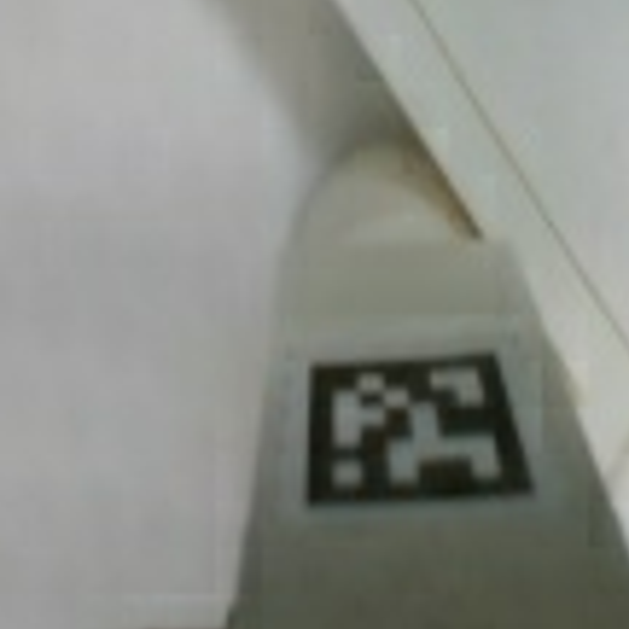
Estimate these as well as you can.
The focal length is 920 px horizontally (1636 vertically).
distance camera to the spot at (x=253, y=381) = 0.156 metres
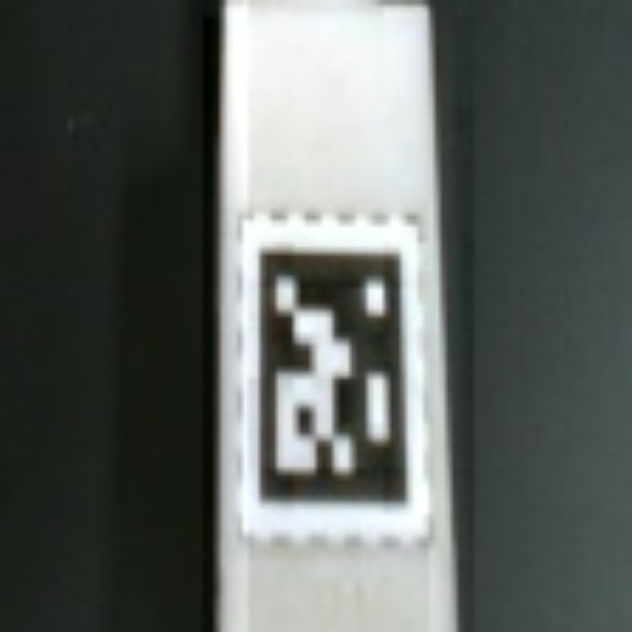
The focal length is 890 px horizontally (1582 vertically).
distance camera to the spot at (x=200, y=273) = 0.153 metres
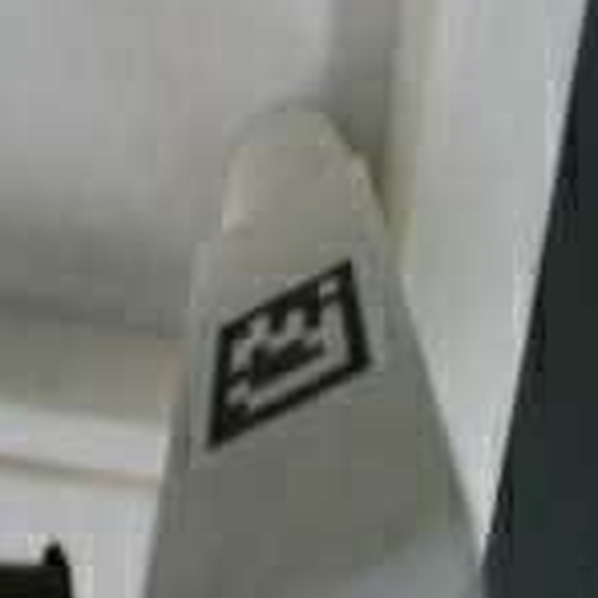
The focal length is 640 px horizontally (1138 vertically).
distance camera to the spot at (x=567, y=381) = 0.171 metres
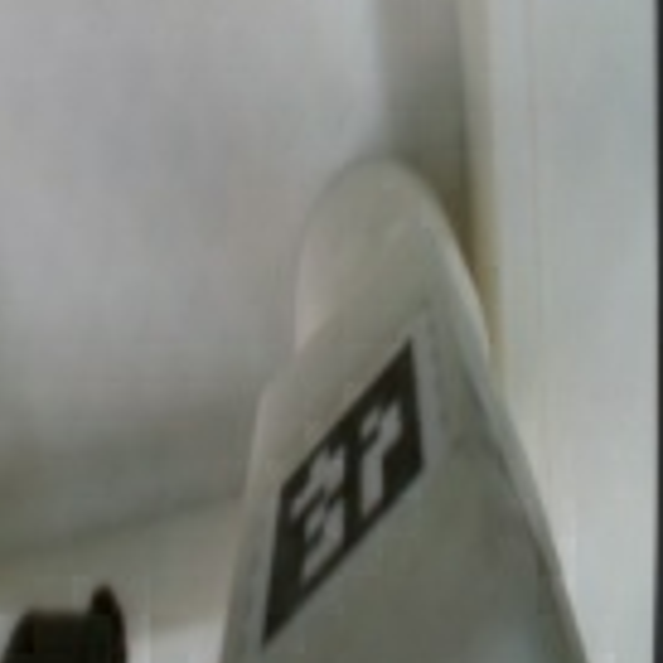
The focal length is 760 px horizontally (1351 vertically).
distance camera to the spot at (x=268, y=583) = 0.088 metres
